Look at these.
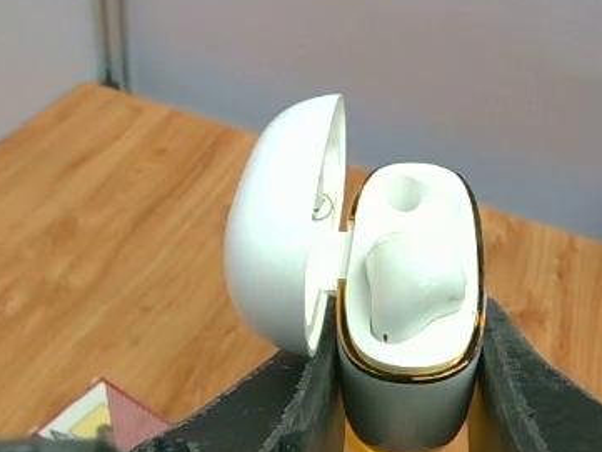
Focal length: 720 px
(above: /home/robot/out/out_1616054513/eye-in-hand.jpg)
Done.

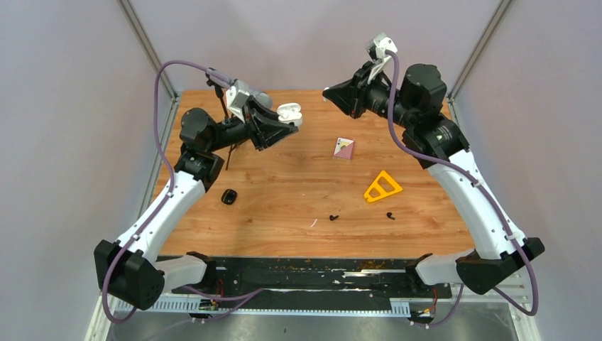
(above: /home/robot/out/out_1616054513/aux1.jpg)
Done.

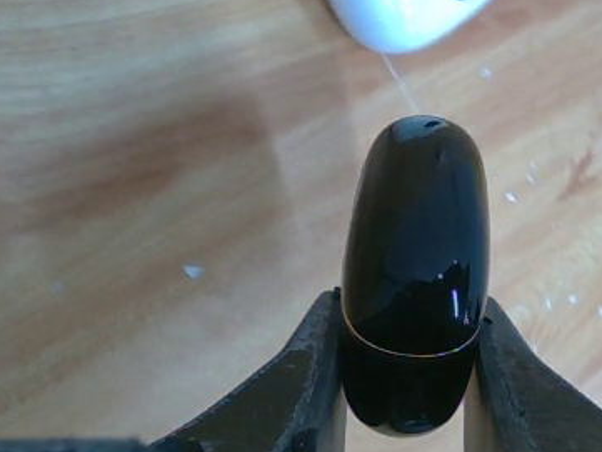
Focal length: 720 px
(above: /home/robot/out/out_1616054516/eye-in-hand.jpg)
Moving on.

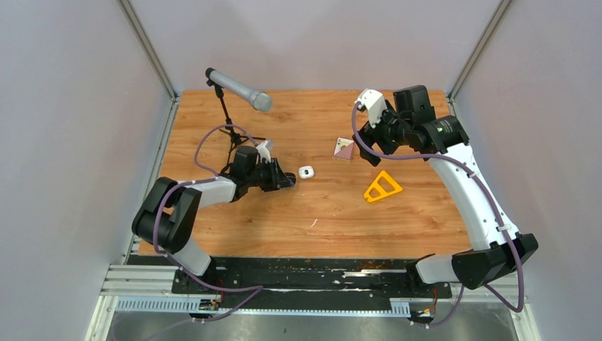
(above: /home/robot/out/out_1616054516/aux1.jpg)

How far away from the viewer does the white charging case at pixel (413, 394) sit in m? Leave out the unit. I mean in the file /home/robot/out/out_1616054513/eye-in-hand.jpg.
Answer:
0.102
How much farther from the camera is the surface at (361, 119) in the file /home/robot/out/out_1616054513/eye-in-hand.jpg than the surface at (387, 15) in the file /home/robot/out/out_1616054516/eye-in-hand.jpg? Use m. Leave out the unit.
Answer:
0.734
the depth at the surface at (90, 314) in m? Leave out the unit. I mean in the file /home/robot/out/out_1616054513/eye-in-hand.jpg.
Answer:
0.661
